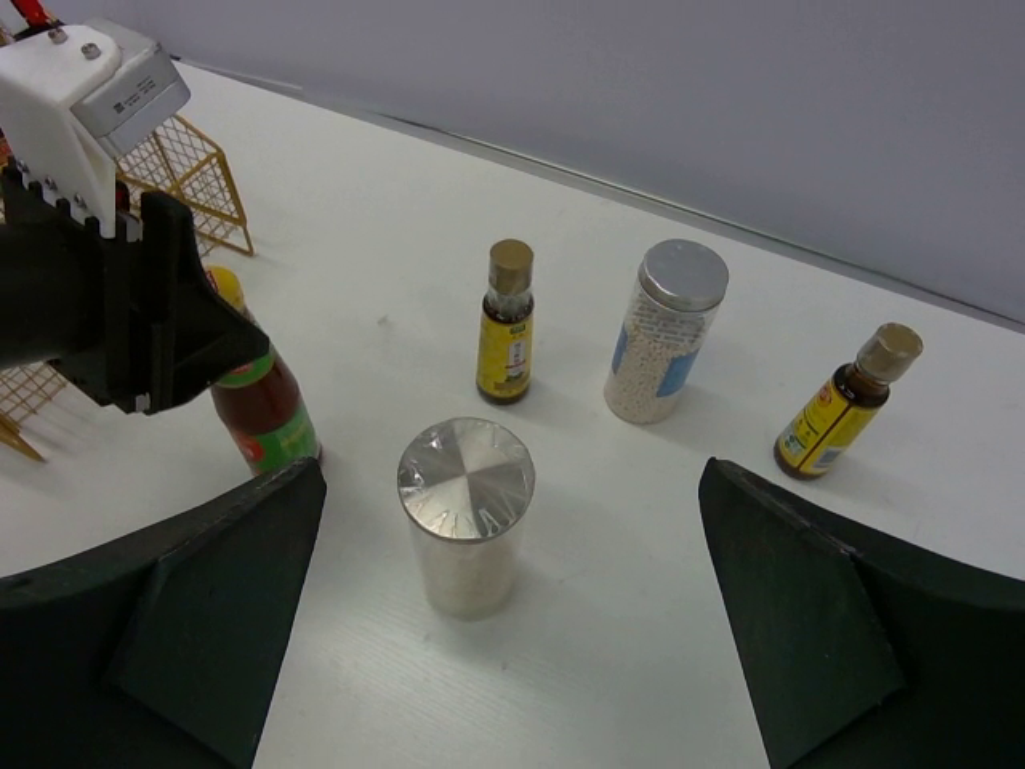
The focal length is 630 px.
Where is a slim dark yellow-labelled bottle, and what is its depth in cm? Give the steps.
Pixel: (835, 417)
Endpoints: (826, 381), (871, 420)
Span in the image = √((871 - 826)² + (420 - 381)²) = 60 px
Actual span ≈ 3.8 cm
Distance from the camera = focal length × actual span / span in the image = 630 × 3.8 / 60 = 39.9 cm
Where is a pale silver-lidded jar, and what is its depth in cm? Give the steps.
Pixel: (465, 471)
Endpoints: (402, 504), (521, 529)
Span in the image = √((521 - 402)² + (529 - 504)²) = 122 px
Actual span ≈ 5.9 cm
Distance from the camera = focal length × actual span / span in the image = 630 × 5.9 / 122 = 30.5 cm
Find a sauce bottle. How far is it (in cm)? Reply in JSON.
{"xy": [258, 399], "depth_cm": 37.4}
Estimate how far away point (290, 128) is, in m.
0.726
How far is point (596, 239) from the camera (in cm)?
63.9
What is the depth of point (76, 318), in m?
0.250
